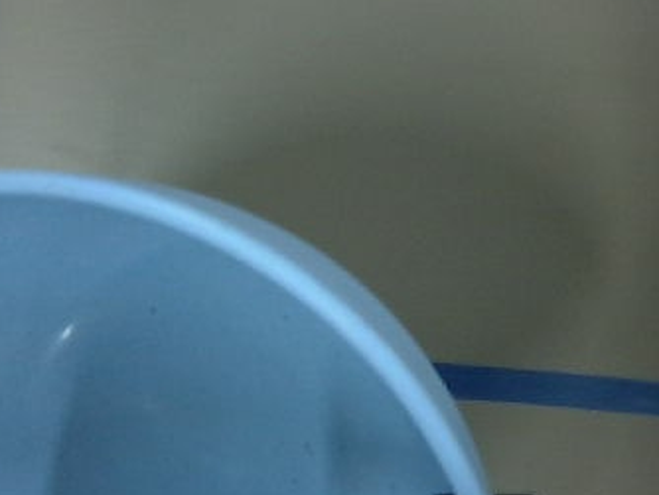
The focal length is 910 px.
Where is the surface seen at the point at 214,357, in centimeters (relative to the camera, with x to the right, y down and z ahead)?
(-2.3, 2.2, 18.7)

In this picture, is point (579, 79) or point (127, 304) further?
point (579, 79)

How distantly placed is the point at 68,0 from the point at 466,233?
12.7 cm

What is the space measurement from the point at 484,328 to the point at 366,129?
0.066 meters

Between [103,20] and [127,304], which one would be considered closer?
[127,304]

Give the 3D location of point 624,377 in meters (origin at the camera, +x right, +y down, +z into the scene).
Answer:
(0.085, 0.038, 0.260)

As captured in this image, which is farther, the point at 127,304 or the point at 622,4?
the point at 622,4

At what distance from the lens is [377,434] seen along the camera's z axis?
0.181m

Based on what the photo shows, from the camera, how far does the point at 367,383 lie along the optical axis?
181 mm

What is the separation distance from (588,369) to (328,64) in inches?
4.53

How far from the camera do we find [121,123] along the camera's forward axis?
259 mm

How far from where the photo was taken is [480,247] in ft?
0.849

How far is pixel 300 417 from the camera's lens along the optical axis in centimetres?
18.6

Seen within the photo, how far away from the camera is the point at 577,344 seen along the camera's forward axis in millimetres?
260

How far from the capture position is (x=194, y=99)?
258mm

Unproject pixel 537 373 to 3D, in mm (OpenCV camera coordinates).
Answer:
(60, 36, 260)

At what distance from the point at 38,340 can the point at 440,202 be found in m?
0.119

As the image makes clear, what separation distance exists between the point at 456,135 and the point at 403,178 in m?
0.020

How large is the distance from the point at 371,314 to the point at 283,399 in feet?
0.092

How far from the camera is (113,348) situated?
18.7 cm

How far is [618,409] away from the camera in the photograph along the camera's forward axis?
0.855 feet
